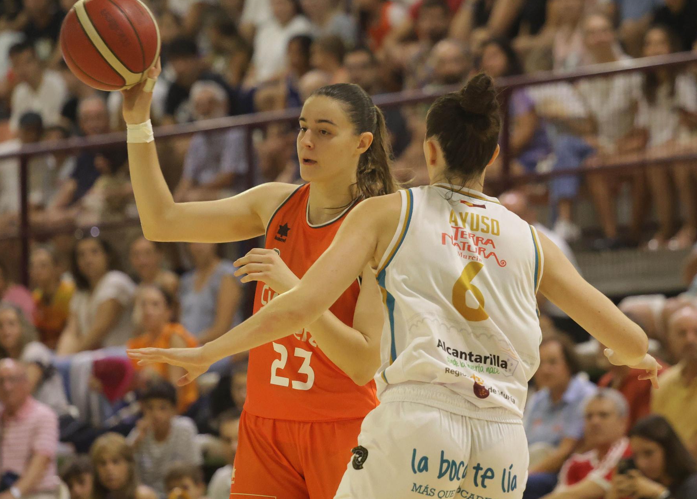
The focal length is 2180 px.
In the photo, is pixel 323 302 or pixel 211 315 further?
pixel 211 315

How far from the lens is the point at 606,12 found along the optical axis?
17077 millimetres

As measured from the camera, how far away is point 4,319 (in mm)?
16977

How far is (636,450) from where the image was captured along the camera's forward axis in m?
11.2

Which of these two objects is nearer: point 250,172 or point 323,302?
point 323,302

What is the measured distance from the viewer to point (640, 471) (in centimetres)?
1118

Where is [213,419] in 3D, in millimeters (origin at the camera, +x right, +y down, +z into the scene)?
(-930, 1172, 15058)

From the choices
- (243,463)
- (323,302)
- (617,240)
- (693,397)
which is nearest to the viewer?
(323,302)

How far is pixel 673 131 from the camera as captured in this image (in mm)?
14401

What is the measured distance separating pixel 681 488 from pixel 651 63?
166 inches

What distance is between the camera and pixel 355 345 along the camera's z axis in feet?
20.7

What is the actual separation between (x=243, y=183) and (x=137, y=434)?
2831 mm

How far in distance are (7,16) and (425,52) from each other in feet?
32.3

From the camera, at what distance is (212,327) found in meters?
16.1

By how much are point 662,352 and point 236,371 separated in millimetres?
3047

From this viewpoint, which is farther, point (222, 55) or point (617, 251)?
point (222, 55)

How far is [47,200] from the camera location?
18800mm

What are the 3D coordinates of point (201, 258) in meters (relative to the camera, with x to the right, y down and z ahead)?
(-1.11, 0.07, 16.50)

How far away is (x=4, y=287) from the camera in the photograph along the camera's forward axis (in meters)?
18.0

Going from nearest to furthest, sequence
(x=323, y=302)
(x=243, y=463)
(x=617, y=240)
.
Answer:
(x=323, y=302) → (x=243, y=463) → (x=617, y=240)

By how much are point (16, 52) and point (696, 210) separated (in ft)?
35.8

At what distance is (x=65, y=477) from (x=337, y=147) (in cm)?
784

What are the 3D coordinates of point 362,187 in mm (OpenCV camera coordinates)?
(47, -207, 7260)
